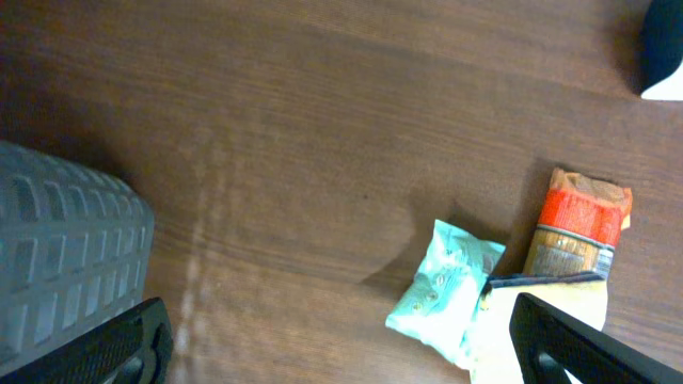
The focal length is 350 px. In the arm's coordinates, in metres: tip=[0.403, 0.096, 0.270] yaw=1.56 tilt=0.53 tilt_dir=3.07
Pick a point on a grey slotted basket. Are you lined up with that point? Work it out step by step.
Grey slotted basket: pixel (77, 222)
Where the gripper would land: (332, 242)
Gap right in the picture ≈ -0.168 m
Gap up in the picture ≈ 0.023 m
Picture right, in the arm's axes = (cos(yaw), sin(yaw)) = (cos(1.56), sin(1.56)) = (0.011, 1.000)
Picture up, in the arm's axes = (-sin(yaw), cos(yaw)) = (-1.000, 0.011)
Move = gap right · picture right + gap up · picture up = -0.168 · (0.011, 1.000) + 0.023 · (-1.000, 0.011) = (-0.025, -0.168) m
Goal = tip + move = (0.403, 0.096) + (-0.025, -0.168) = (0.378, -0.072) m
Distance to move = √((-0.025)² + (-0.168)²) = 0.170 m
Lined up (within 0.02 m)? 0.170 ≥ 0.02, so no
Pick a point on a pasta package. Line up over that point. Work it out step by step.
Pasta package: pixel (584, 219)
Where the gripper would land: (332, 242)
Gap right in the picture ≈ 0.259 m
Gap up in the picture ≈ 0.027 m
Picture right, in the arm's axes = (cos(yaw), sin(yaw)) = (cos(1.56), sin(1.56)) = (0.011, 1.000)
Picture up, in the arm's axes = (-sin(yaw), cos(yaw)) = (-1.000, 0.011)
Move = gap right · picture right + gap up · picture up = 0.259 · (0.011, 1.000) + 0.027 · (-1.000, 0.011) = (-0.024, 0.259) m
Goal = tip + move = (0.403, 0.096) + (-0.024, 0.259) = (0.379, 0.355) m
Distance to move = √((-0.024)² + 0.259²) = 0.260 m
Already lined up (within 0.02 m)? 0.260 ≥ 0.02, so no
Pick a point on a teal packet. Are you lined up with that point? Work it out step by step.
Teal packet: pixel (430, 316)
Where the gripper would land: (332, 242)
Gap right in the picture ≈ 0.096 m
Gap up in the picture ≈ -0.068 m
Picture right, in the arm's axes = (cos(yaw), sin(yaw)) = (cos(1.56), sin(1.56)) = (0.011, 1.000)
Picture up, in the arm's axes = (-sin(yaw), cos(yaw)) = (-1.000, 0.011)
Move = gap right · picture right + gap up · picture up = 0.096 · (0.011, 1.000) + (-0.068) · (-1.000, 0.011) = (0.069, 0.095) m
Goal = tip + move = (0.403, 0.096) + (0.069, 0.095) = (0.472, 0.191) m
Distance to move = √(0.069² + 0.095²) = 0.117 m
Lined up (within 0.02 m)? 0.117 ≥ 0.02, so no
